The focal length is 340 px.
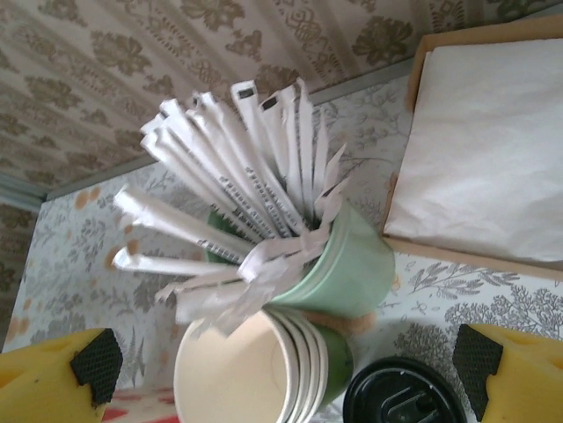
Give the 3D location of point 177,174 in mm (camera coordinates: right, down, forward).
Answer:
(-72, -25, 230)

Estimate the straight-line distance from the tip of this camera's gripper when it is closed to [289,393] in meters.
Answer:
0.112

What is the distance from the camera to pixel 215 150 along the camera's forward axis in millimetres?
215

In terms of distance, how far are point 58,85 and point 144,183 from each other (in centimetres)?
18.1

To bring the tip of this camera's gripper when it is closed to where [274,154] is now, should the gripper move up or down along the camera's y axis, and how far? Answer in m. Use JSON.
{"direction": "up", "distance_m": 0.073}

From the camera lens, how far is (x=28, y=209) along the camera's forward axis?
761mm

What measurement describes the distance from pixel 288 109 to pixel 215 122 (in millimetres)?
44

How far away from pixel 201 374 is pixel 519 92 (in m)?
0.336

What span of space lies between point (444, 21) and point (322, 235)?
12.84 inches

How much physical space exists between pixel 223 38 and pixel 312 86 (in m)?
0.134

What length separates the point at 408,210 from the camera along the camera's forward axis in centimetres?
29.5

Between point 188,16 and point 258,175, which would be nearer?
point 258,175

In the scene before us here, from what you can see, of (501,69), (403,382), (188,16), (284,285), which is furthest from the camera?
(188,16)

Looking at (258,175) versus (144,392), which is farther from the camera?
(144,392)

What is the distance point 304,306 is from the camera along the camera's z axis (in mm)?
238

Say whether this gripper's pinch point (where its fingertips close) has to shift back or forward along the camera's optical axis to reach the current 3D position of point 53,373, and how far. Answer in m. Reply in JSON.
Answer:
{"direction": "back", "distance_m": 0.024}

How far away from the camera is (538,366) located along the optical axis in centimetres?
6.6

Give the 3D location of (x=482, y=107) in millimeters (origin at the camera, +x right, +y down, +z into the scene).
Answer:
(174, -90, 298)

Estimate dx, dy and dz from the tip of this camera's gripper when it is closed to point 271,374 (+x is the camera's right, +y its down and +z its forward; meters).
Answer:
(-0.012, 0.108, 0.207)

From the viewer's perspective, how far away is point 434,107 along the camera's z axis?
0.321 m

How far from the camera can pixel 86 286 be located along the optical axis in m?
0.558

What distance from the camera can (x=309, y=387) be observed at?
20.9 cm

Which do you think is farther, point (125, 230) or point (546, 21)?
point (125, 230)

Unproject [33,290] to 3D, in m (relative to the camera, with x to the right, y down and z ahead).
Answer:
(-0.466, 0.147, 0.633)

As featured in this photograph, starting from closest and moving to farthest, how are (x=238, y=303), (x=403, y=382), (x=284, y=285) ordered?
1. (x=238, y=303)
2. (x=284, y=285)
3. (x=403, y=382)

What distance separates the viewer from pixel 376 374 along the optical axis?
274 millimetres

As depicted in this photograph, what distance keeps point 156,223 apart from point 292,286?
9.1cm
